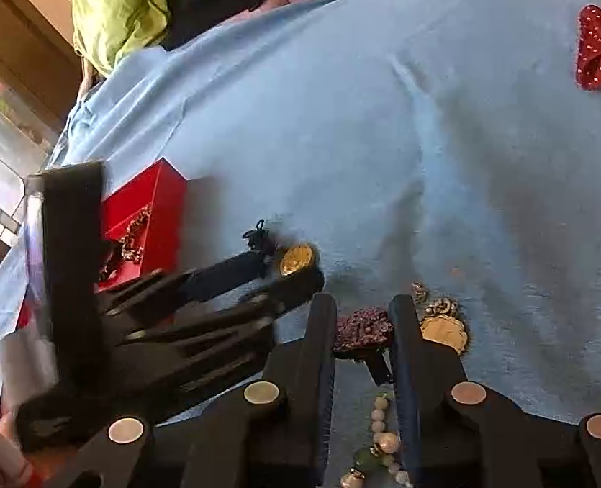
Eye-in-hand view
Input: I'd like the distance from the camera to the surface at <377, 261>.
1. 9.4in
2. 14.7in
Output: 1.
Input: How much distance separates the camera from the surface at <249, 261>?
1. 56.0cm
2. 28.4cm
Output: 2.
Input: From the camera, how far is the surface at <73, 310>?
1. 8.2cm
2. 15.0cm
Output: 2.
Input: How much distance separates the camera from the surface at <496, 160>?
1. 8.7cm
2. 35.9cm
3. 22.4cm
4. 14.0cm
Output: 3.
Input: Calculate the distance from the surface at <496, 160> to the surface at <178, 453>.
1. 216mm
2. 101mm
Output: 1.
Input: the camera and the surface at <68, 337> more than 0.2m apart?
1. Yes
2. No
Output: 2.
